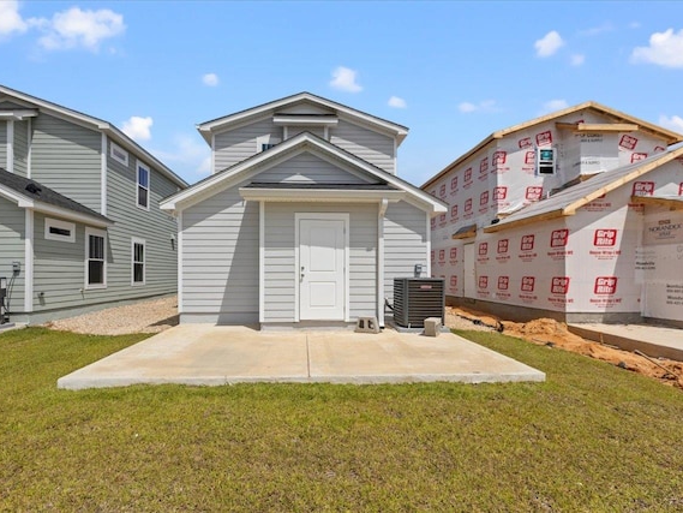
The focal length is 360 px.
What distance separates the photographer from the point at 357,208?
8125mm

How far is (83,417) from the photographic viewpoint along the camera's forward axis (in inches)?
140

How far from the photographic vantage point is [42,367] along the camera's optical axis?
5.43m

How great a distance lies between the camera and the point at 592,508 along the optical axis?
7.96 feet

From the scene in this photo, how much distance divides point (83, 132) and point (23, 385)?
10.4 m

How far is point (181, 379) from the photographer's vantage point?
4.46 meters

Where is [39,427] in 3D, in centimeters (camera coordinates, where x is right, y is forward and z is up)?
(-290, 335, -163)

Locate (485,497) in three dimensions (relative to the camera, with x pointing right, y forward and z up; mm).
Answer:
(981, 2497, -1649)

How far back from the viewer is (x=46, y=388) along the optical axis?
14.4 feet

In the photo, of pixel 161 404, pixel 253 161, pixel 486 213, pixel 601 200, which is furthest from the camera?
pixel 486 213

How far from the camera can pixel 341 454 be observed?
2970 millimetres

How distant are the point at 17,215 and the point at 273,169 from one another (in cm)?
689

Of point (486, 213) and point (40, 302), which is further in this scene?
point (486, 213)

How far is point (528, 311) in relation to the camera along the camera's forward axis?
11.3 metres

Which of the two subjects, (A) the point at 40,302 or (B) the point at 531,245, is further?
(B) the point at 531,245

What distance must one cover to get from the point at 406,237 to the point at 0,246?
34.4ft

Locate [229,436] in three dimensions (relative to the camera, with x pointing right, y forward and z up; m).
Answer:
(-1.01, 3.21, -1.62)

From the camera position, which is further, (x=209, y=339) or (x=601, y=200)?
(x=601, y=200)

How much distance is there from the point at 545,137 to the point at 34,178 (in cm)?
1888

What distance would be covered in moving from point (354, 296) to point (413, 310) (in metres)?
1.33

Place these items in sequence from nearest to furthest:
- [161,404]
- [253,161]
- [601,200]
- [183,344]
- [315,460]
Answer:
[315,460] → [161,404] → [183,344] → [253,161] → [601,200]

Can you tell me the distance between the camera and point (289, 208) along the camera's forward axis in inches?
312

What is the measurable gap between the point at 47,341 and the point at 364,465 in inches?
305
